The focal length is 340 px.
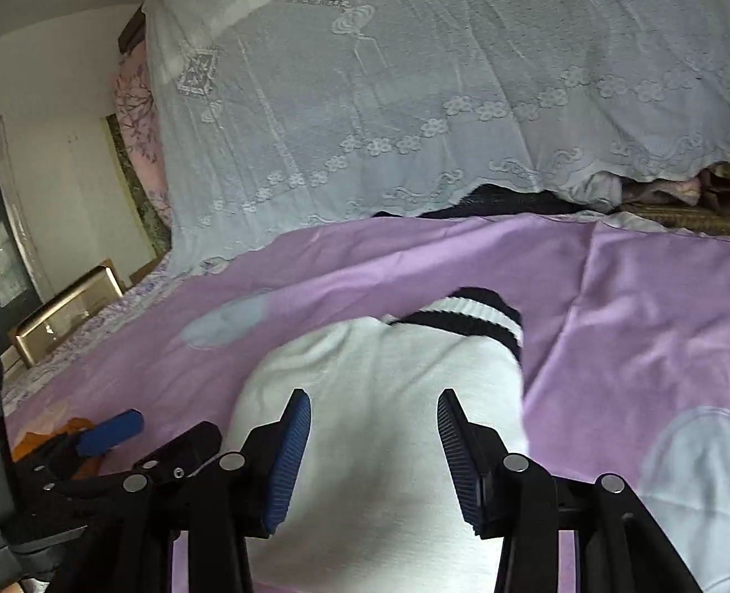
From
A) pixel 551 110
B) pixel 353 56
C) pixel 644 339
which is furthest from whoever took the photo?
pixel 353 56

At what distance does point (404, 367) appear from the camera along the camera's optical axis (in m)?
0.211

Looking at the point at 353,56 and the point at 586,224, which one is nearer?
the point at 586,224

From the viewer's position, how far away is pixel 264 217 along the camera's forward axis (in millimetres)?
819

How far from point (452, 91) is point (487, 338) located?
488mm

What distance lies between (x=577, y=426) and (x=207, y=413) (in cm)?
32.4

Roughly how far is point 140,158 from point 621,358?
1.745 metres

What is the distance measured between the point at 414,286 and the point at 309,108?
481mm

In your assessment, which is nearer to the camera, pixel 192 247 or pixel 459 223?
pixel 459 223

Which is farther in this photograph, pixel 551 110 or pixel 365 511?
pixel 551 110

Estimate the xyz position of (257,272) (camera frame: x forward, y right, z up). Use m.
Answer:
(0.614, -0.200, 0.045)

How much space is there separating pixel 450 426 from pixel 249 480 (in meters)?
0.062

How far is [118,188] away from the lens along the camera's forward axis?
128.7cm

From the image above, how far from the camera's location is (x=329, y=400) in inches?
8.22

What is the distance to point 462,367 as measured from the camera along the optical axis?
0.650ft

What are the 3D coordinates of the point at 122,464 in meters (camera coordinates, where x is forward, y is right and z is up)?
(0.256, -0.256, -0.171)

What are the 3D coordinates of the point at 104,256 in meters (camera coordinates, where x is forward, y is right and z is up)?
(1.284, -1.257, 0.207)

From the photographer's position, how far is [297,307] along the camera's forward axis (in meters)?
0.438

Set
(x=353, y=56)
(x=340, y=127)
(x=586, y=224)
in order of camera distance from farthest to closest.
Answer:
(x=340, y=127), (x=353, y=56), (x=586, y=224)

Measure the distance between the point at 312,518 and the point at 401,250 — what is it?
372mm

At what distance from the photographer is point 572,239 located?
1.223 feet

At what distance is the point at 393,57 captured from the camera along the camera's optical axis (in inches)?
20.26

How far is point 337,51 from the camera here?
546 mm
